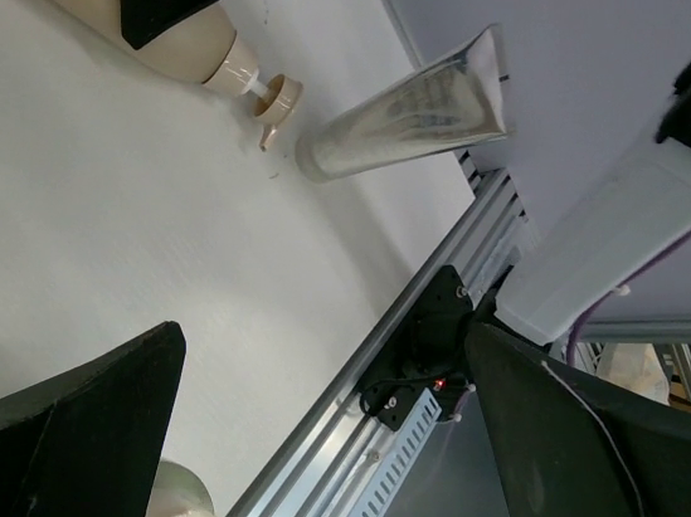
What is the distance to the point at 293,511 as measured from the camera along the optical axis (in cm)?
40.2

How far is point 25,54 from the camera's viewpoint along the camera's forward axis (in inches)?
12.14

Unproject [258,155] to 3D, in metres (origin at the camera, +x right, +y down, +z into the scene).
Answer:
(-0.075, -0.088, 0.423)

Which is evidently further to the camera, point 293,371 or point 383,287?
point 383,287

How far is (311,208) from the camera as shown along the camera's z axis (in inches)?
18.00

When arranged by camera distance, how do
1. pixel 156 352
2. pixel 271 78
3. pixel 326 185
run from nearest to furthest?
pixel 156 352 → pixel 271 78 → pixel 326 185

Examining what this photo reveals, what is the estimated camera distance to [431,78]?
35.9cm

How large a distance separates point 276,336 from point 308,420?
8.3 centimetres

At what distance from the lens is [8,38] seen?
30.3 cm

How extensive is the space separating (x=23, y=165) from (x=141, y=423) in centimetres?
25.6

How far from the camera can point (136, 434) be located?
0.112m

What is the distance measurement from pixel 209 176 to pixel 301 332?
15.3 cm

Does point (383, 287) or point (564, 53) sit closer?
point (383, 287)

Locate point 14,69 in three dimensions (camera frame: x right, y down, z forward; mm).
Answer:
(-207, -118, 303)

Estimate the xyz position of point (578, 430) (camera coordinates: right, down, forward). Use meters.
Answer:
(0.041, 0.030, 0.085)

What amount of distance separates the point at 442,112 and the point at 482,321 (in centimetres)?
18.9

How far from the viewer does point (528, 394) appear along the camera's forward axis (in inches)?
4.19

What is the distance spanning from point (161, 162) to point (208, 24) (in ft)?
0.334

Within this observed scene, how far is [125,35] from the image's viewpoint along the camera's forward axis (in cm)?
31.1

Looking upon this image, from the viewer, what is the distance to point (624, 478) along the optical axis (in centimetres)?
7.1

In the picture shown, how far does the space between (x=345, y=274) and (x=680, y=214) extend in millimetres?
277

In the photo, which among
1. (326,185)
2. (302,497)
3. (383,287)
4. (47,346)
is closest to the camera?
(47,346)

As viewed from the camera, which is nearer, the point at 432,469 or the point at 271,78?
the point at 271,78
